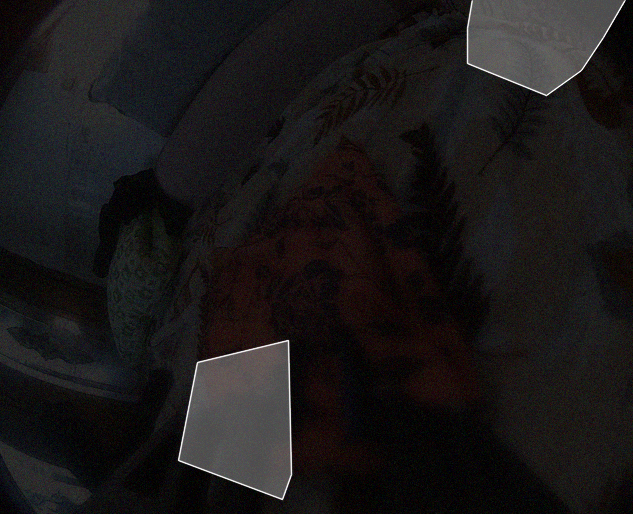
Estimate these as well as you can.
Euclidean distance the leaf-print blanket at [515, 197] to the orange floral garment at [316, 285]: 15.1 centimetres
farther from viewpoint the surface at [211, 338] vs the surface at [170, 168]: the surface at [170, 168]
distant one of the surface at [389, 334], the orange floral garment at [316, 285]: the orange floral garment at [316, 285]
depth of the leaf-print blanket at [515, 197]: 12.0 centimetres
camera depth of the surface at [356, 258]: 14.3 centimetres
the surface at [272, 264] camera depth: 22.2 centimetres
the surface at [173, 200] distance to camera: 47.2 centimetres
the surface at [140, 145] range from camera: 54.7 centimetres
